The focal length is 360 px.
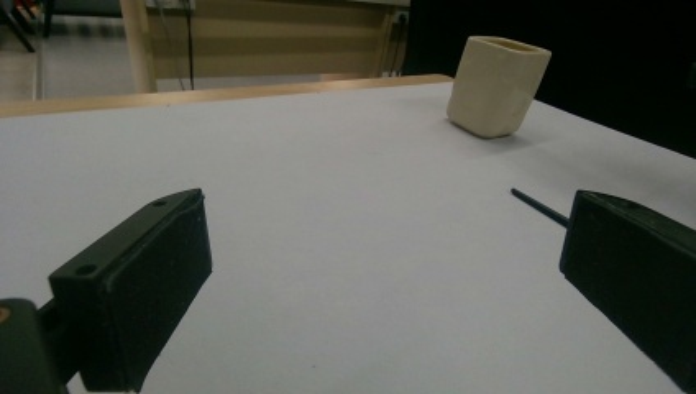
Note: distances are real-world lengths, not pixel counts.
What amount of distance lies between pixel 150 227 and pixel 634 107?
1.071 metres

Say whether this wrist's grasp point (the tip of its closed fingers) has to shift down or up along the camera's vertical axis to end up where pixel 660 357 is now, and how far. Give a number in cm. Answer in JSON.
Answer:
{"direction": "down", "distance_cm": 2.9}

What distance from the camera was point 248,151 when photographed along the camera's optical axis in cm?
34.2

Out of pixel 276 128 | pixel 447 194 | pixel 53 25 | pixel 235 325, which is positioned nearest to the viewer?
pixel 235 325

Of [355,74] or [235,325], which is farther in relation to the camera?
[355,74]

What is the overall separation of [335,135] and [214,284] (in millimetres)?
238

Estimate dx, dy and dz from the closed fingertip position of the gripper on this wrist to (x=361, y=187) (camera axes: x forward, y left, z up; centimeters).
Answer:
(20.6, -0.2, 1.0)

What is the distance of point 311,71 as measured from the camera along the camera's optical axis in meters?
1.805

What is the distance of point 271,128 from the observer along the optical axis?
390 millimetres

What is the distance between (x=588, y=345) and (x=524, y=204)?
5.94 inches

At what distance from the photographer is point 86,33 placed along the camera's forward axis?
2.938 m

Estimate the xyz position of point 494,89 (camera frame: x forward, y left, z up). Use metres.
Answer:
(0.419, -0.173, 0.127)

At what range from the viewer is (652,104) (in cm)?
80.4

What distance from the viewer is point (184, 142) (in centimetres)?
33.8

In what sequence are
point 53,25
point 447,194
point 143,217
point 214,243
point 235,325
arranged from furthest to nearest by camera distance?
point 53,25 → point 447,194 → point 214,243 → point 235,325 → point 143,217

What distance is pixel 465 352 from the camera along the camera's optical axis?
0.640ft

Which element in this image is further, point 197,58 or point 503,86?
point 197,58

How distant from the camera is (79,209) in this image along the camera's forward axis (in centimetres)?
23.9

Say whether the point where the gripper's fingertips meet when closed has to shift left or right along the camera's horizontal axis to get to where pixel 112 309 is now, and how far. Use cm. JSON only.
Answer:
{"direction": "left", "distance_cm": 4.7}

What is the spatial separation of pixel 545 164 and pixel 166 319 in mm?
440

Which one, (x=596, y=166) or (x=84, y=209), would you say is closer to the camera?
(x=84, y=209)

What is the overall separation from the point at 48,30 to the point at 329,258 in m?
3.803

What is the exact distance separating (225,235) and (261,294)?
0.058 metres

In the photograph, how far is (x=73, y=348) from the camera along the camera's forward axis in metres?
0.056

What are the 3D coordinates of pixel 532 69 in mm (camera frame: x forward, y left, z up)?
(411, -214, 148)

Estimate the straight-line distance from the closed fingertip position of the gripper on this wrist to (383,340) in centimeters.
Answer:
11.2

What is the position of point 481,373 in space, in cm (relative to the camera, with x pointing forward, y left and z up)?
(18.6, -7.0, -9.2)
